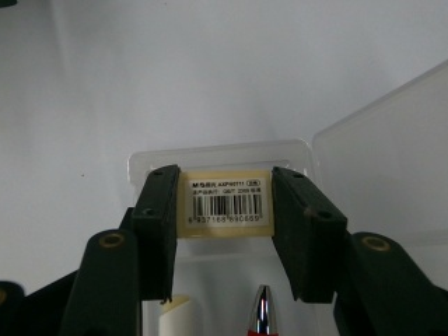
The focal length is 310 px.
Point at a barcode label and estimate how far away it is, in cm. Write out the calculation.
Pixel: (227, 203)
Edge pixels: (184, 203), (266, 201)
Span in the image = √((266 − 184)² + (203 − 201)²) = 82 px
Physical span ≈ 2.4 cm
Depth = focal length × physical span ÷ span in the image = 310 × 2.4 ÷ 82 = 9.1 cm
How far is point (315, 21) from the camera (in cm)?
16.2
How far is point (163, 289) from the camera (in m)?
0.071
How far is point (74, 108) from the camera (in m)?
0.155
